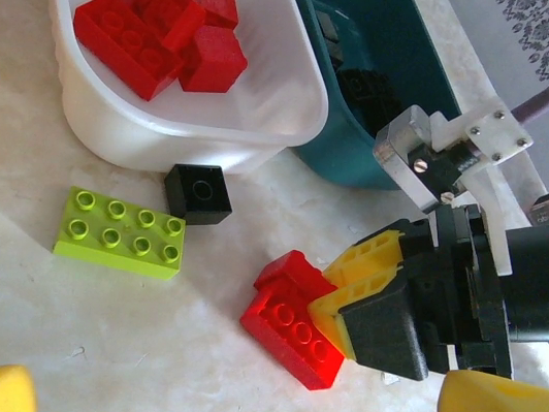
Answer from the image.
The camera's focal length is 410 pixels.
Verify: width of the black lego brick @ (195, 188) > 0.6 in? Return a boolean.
true
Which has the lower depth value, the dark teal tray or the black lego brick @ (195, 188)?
the black lego brick
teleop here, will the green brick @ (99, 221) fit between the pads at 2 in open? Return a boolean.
true
